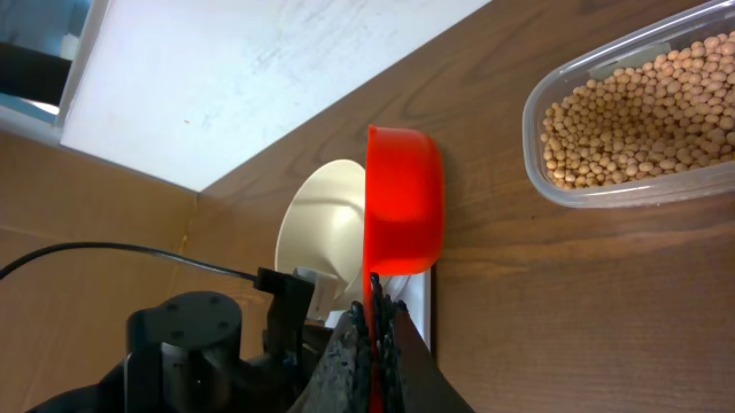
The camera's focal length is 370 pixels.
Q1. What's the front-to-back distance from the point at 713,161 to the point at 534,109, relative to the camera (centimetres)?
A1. By about 7.9 centimetres.

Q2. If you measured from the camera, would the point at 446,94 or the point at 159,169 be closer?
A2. It looks like the point at 446,94 is nearer.

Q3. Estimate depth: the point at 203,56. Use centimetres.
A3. Estimated at 60.2 centimetres.

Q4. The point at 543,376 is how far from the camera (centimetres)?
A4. Approximately 29.0 centimetres.

